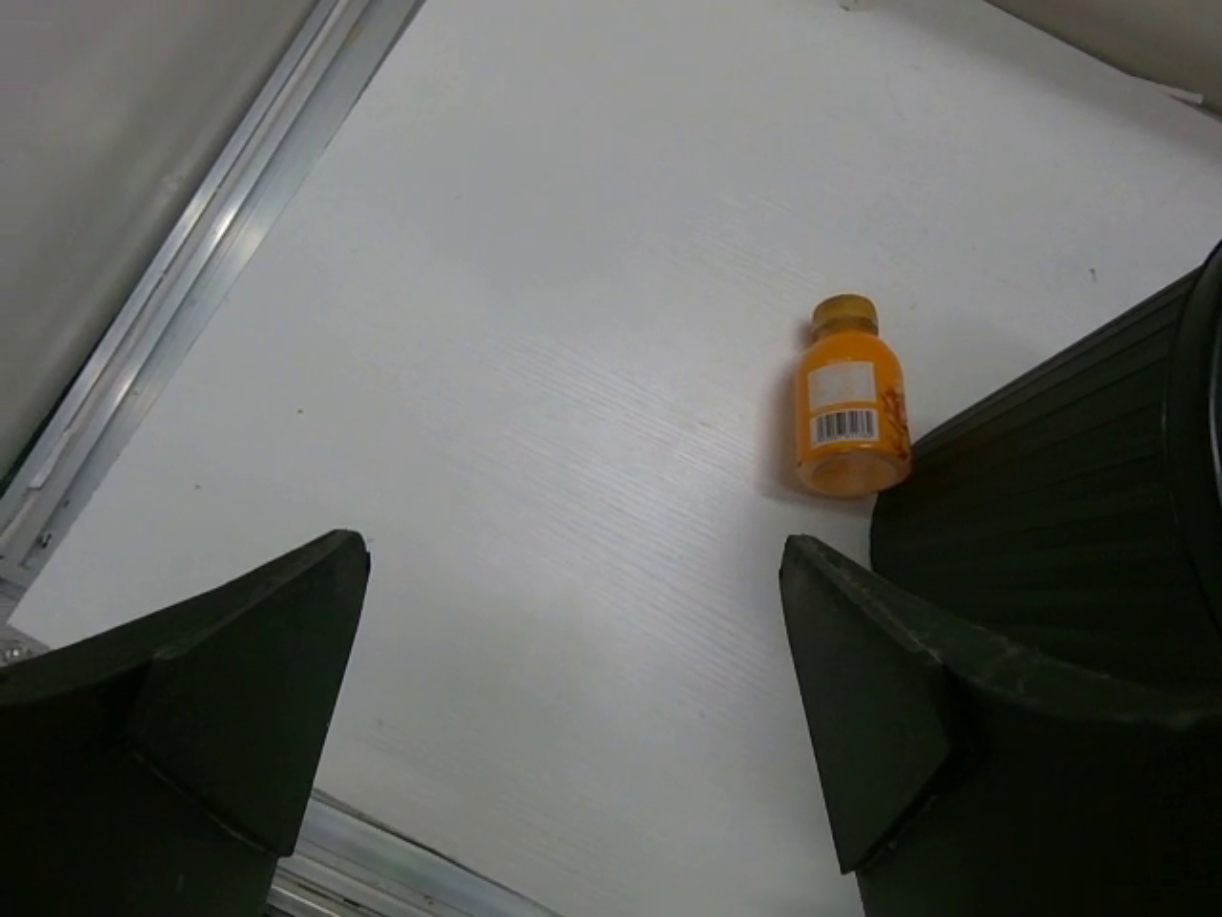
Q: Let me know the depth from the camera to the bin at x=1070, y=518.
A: 27.7 cm
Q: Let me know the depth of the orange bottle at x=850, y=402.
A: 41.4 cm
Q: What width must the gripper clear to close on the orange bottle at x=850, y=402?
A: 6.1 cm
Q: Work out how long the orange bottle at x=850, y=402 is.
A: 12.3 cm
